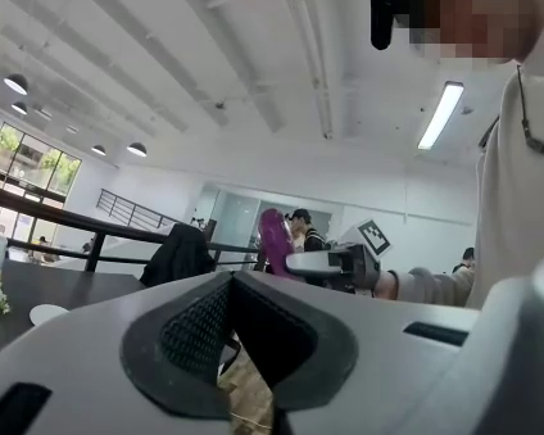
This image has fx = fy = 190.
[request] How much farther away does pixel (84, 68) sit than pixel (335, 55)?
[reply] around 44 centimeters
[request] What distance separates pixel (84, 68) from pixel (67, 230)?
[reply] around 524 centimeters
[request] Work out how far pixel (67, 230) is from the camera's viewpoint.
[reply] around 443 centimeters
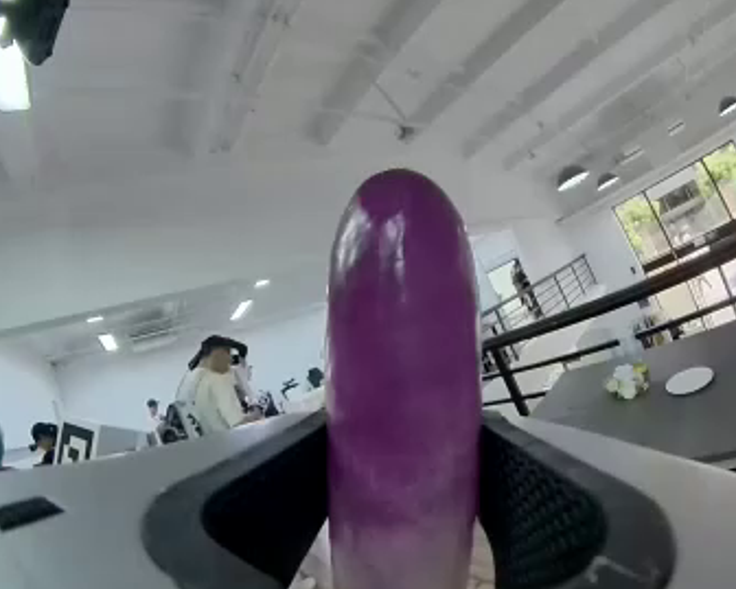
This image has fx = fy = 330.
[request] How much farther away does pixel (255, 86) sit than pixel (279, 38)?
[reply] around 36 centimeters
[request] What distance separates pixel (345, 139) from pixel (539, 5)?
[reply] around 273 centimeters
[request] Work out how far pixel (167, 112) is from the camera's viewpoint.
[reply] around 237 centimeters
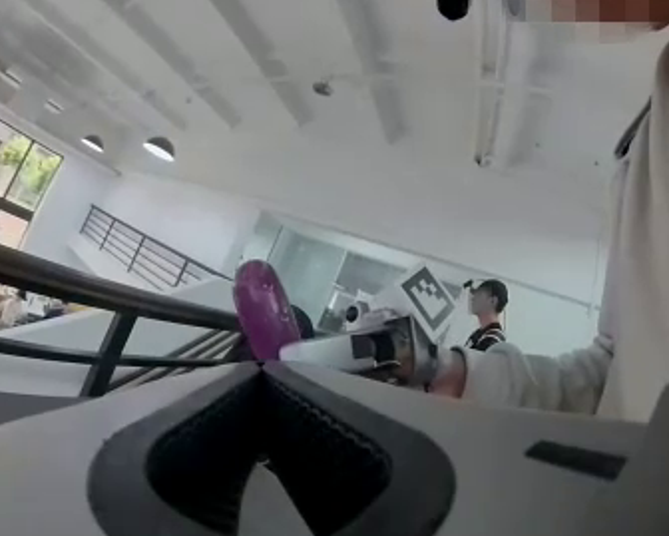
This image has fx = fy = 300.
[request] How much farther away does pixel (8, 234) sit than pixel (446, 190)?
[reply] around 73 centimeters
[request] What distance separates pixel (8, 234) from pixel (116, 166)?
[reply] around 316 centimeters
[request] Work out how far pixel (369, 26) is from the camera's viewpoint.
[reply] around 234 centimeters
